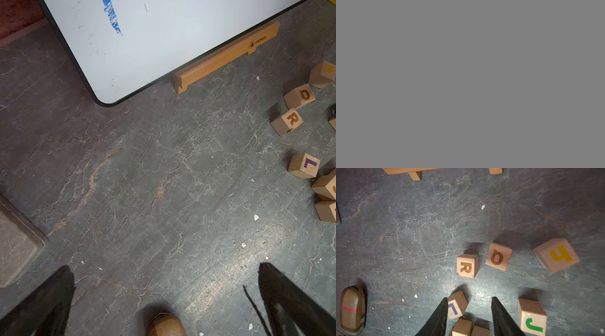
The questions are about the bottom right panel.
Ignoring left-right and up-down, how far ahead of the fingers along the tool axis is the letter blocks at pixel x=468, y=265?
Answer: Looks like 59 millimeters.
